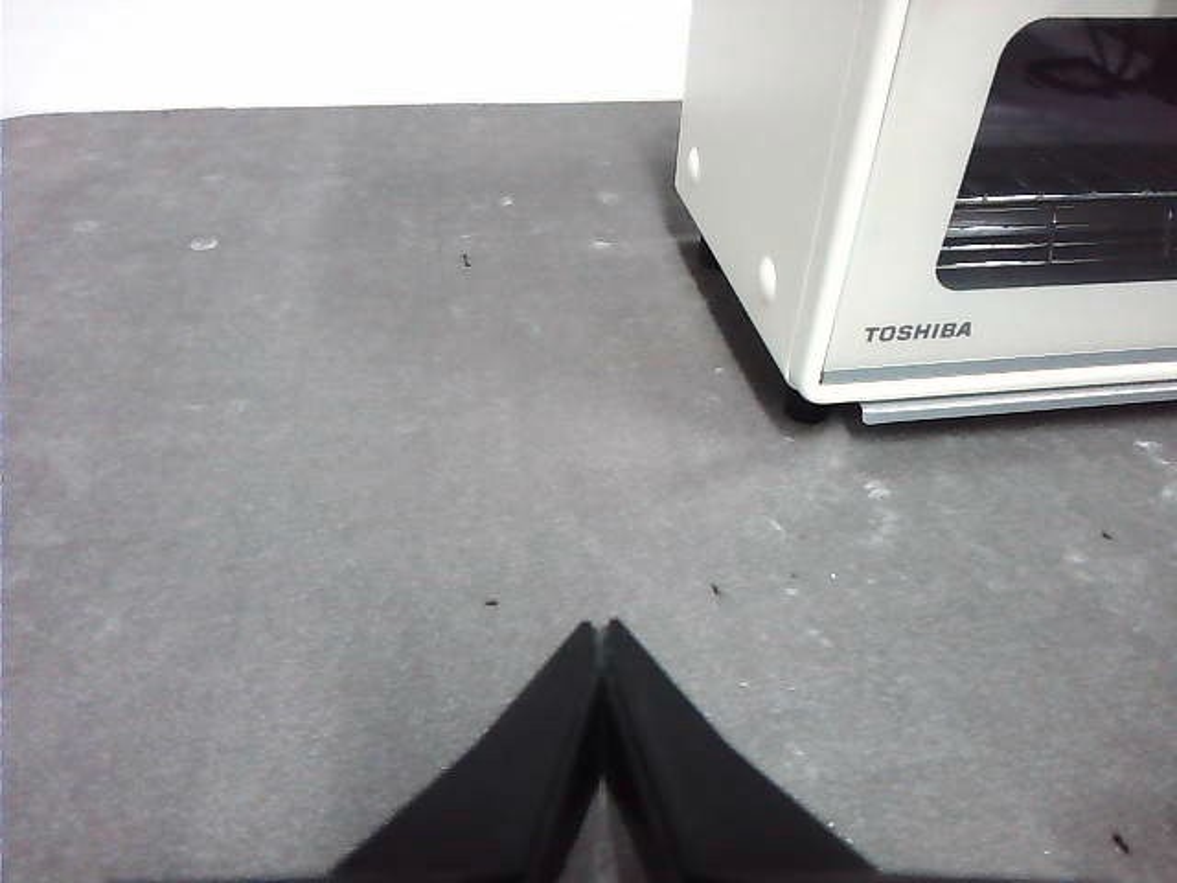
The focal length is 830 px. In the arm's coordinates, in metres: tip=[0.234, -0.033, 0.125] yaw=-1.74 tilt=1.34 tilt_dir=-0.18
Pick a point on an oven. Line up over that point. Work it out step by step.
Oven: at (865, 205)
Spot straight below the gripper: below the image
Error right in the image ~ 0.085 m
Error up in the image ~ 0.181 m
Image right, in the arm's axes = (cos(yaw), sin(yaw)) = (cos(-1.74), sin(-1.74)) = (-0.168, -0.986)
Image up, in the arm's axes = (-sin(yaw), cos(yaw)) = (0.986, -0.168)
Move = error right * image right + error up * image up = 0.085 * (-0.168, -0.986) + 0.181 * (0.986, -0.168) = (0.164, -0.114) m
Target = tip + move = (0.234, -0.033) + (0.164, -0.114) = (0.398, -0.147) m
Distance to move = sqrt(0.164**2 + (-0.114)**2) = 0.200 m
Already lined up (within 0.02 m)? 0.200 >= 0.02, so no
